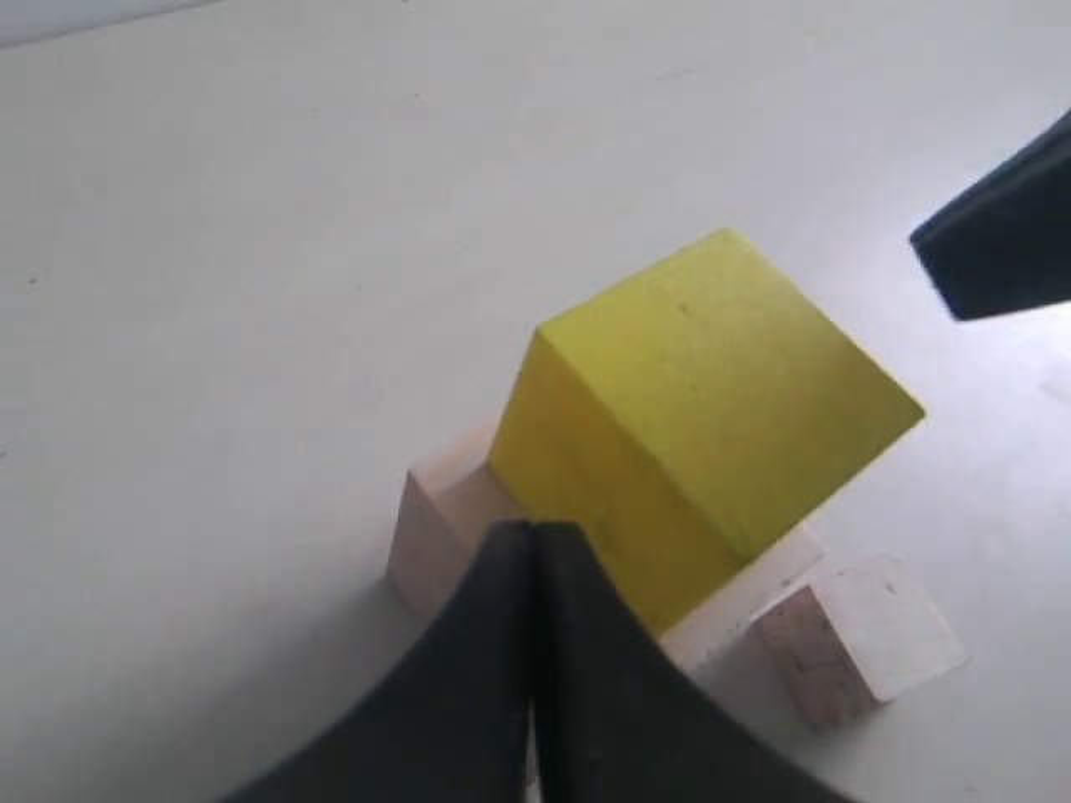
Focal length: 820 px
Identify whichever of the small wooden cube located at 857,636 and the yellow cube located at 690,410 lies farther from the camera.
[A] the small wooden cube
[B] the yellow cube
A
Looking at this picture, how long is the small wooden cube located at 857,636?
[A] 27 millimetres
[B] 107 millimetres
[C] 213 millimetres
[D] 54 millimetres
D
